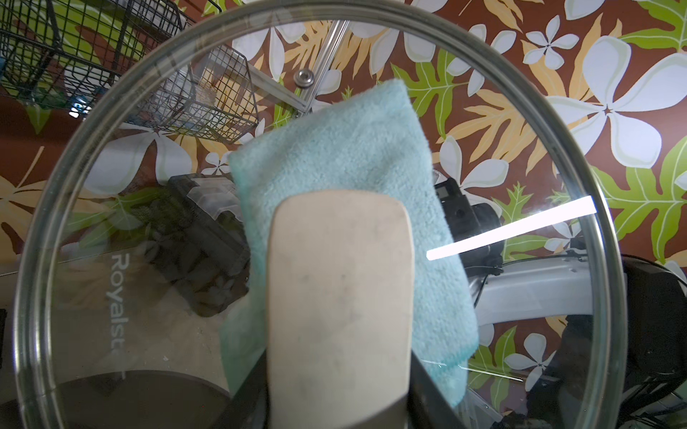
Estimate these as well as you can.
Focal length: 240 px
> Find the distance between pixel (82, 36) and the camera. Measure in inches. Round it. Just the number.
12
> Find the distance between pixel (503, 135) and the camera. Measure in inches. Round it. Just the number.
23
> Find the distance between pixel (625, 55) and the camera. Measure in inches. Round it. Just the number.
19
> Find the distance between pixel (346, 61) and the camera. Measure in inches. Round it. Just the number.
28
> Find the distance between pixel (417, 58) and the camera. Measure in inches. Round it. Just the number.
25
